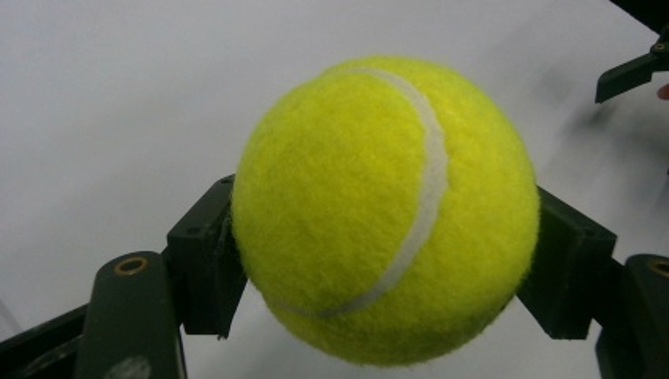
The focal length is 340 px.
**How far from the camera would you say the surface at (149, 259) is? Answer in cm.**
About 7.1 cm from the camera.

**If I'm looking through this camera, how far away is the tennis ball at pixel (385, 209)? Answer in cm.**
It's about 4.3 cm away.

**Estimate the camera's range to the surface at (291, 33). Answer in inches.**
About 10.5 in from the camera.

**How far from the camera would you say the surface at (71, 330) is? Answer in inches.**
2.5 in.

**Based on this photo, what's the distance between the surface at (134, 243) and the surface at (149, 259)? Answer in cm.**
Around 12.9 cm.

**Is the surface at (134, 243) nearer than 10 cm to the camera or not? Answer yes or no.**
No

